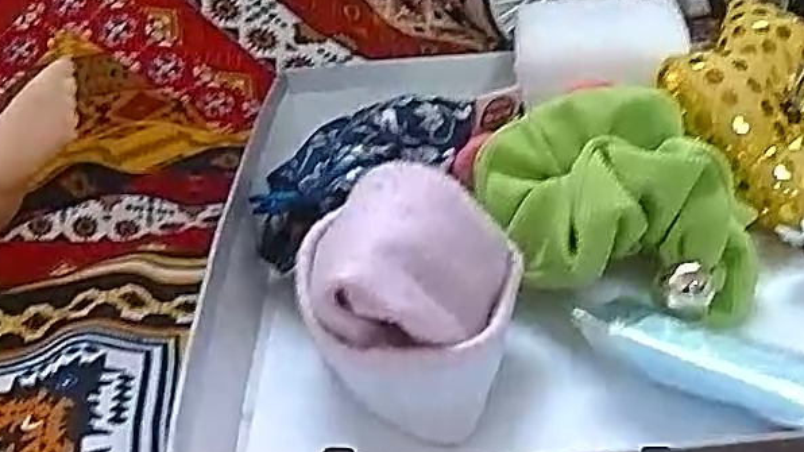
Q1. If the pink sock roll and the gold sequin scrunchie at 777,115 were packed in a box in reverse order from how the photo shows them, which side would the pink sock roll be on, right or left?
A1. right

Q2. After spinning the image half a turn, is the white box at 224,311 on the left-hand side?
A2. no

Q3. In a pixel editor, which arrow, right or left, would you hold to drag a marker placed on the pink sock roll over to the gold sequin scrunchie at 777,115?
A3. right

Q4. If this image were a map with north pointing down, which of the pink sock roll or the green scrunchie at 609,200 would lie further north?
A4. the pink sock roll

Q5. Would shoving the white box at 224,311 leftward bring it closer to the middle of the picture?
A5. no

